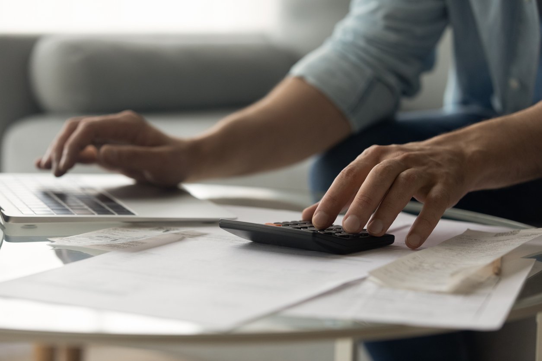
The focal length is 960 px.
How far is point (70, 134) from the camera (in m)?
1.245
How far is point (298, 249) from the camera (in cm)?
92.4
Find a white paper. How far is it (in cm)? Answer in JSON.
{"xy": [425, 303], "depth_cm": 79.6}
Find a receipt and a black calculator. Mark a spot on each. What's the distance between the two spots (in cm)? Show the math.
Receipt: pixel (119, 239), depth ~ 96.7 cm
Black calculator: pixel (306, 236), depth ~ 90.4 cm
Offset across the image ~ 18.6 cm
Depth offset = 96.7 - 90.4 = 6.3 cm
Total distance = sqrt(offset across the image**2 + depth offset**2) = sqrt(18.6**2 + 6.3**2) = 19.6 cm
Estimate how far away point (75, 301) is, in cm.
79.2
